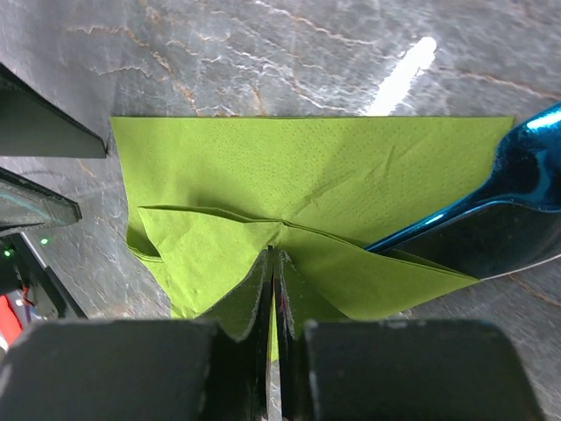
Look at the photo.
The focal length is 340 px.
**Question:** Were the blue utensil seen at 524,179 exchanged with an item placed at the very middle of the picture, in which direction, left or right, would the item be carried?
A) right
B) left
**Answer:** A)

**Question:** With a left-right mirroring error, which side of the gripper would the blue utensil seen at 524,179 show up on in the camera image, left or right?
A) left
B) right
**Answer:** A)

